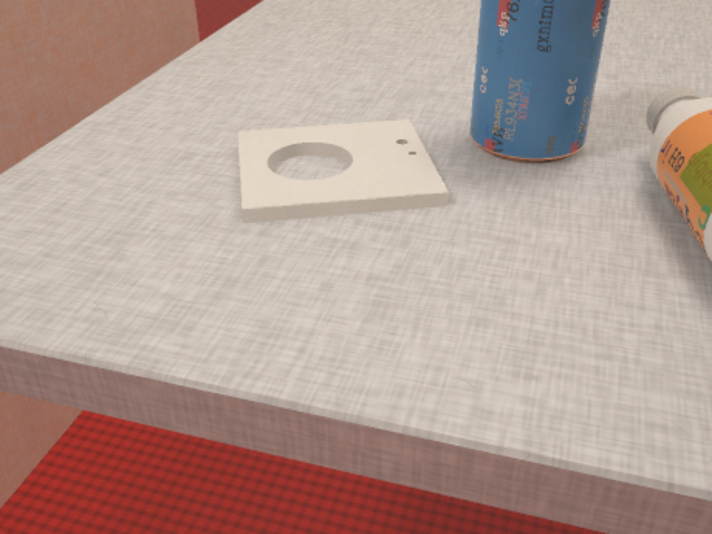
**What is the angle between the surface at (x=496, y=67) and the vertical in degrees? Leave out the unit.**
0

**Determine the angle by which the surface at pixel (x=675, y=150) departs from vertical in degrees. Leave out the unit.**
22

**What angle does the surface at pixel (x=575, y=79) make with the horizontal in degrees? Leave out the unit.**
90

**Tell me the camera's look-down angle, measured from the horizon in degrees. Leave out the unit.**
34

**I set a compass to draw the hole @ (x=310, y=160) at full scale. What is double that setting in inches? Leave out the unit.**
1.8

